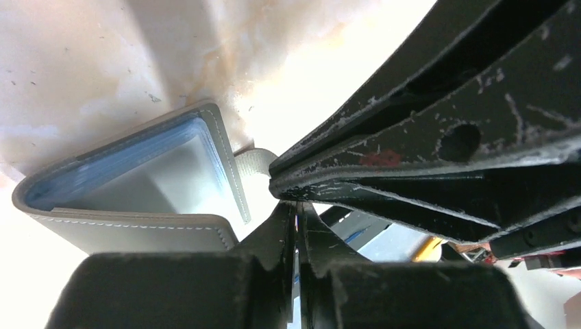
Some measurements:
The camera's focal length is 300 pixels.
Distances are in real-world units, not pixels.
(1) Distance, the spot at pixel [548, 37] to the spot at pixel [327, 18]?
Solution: approximately 111 millimetres
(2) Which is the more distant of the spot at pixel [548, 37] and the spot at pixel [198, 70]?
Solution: the spot at pixel [198, 70]
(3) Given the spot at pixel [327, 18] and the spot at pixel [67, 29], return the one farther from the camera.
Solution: the spot at pixel [327, 18]
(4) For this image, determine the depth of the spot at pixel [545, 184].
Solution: approximately 66 millimetres
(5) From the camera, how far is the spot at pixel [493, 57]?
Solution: approximately 66 millimetres
